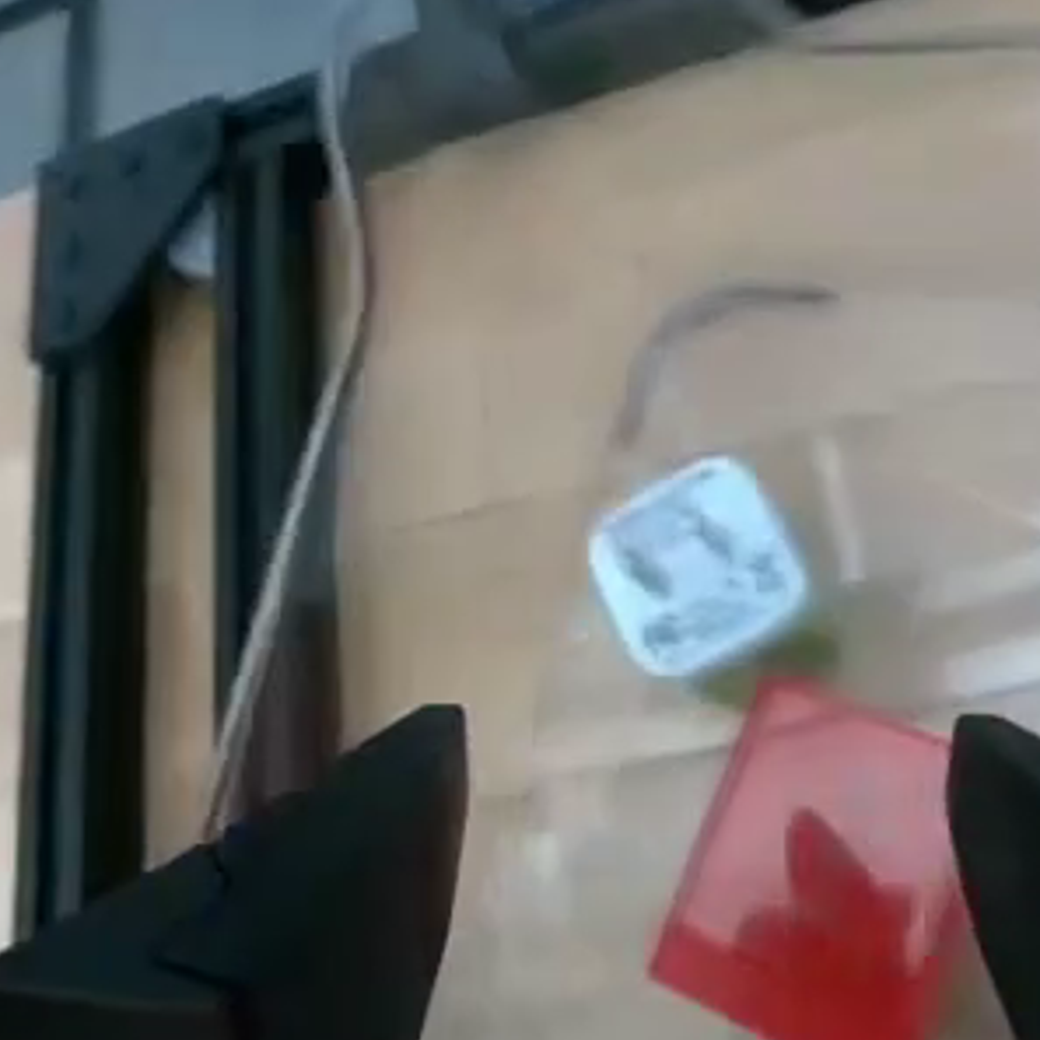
Query: How much is the width of the pale block at (691,576)? Give it in millimetres. Format: JSON
Result: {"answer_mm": 33}
Query: what depth is the red block at (821,891) at
Give it in millimetres. Format: JSON
Result: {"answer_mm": 184}
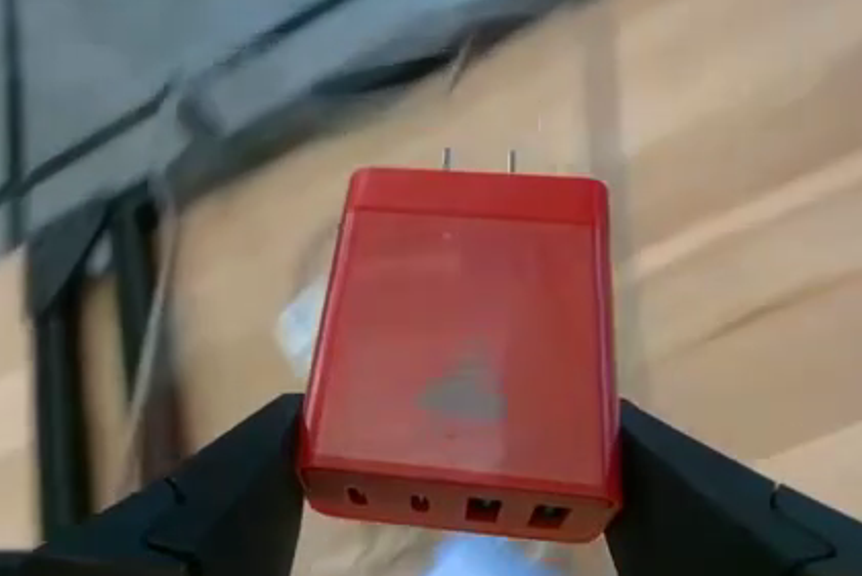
Query: How much is the width of the red charger block? Give it in millimetres. Format: JSON
Result: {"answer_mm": 43}
Query: what depth is the red charger block at
Give it in millimetres. Format: JSON
Result: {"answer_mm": 95}
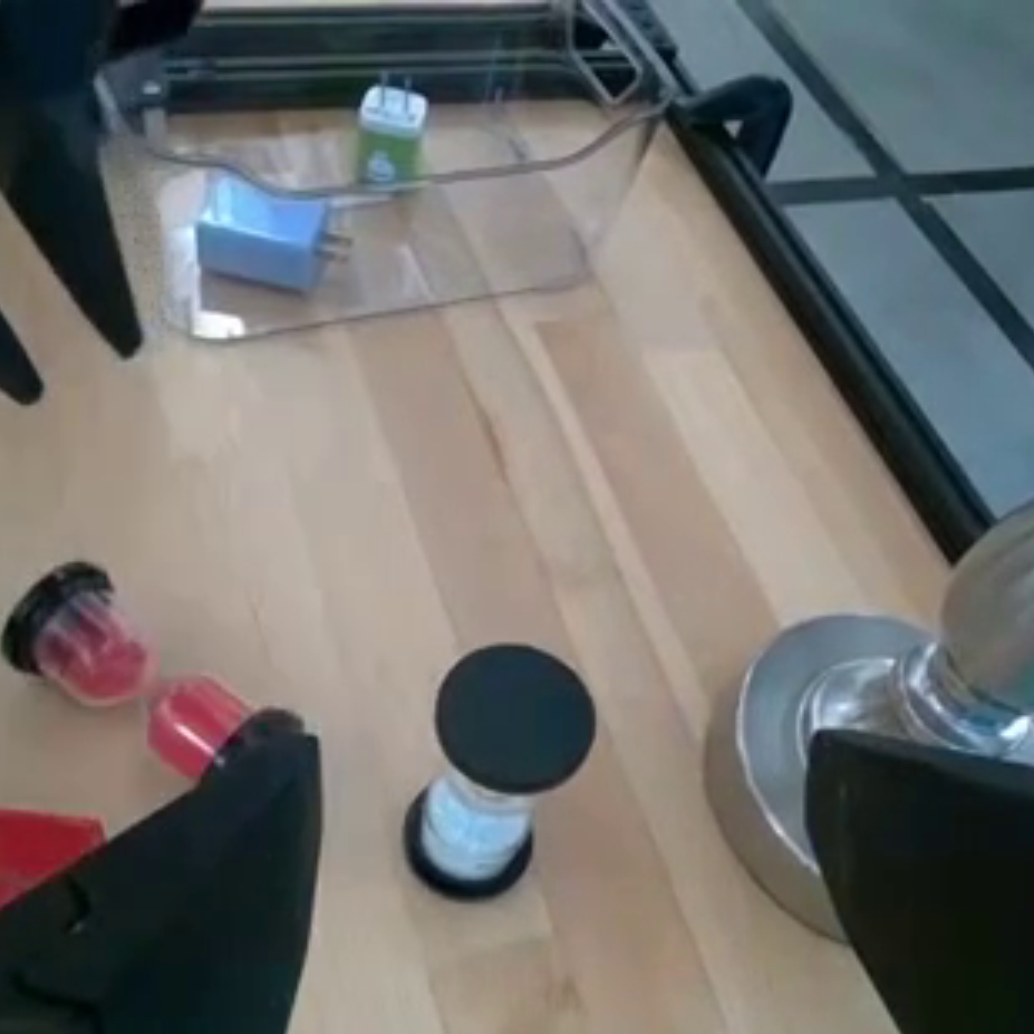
Query: How much is the width of the blue block? Give it in millimetres. Format: JSON
Result: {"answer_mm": 42}
Query: what depth is the red timer at (125,657) at
Give it in millimetres. Format: JSON
Result: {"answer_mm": 387}
